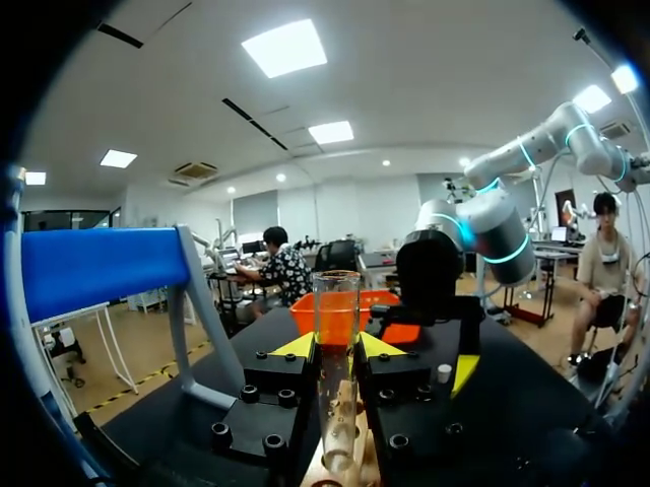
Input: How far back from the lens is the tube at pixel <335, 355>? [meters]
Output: I'd estimate 0.102 m.
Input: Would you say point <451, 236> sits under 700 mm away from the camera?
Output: Yes.
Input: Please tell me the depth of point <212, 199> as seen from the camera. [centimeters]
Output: Approximately 508.3 cm.
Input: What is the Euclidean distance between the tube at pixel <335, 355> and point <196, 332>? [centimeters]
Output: Somewhere around 286.4 cm.
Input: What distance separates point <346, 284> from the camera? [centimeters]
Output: 10.3 cm or so.
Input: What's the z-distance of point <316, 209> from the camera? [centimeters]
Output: About 524.8 cm.
